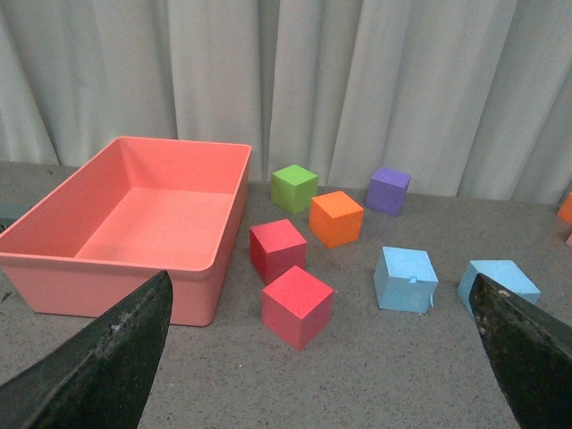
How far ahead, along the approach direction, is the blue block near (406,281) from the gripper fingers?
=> 0.258 m ahead.
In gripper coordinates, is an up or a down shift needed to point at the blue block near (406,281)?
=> Move down.
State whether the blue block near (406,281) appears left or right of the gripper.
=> That's right.
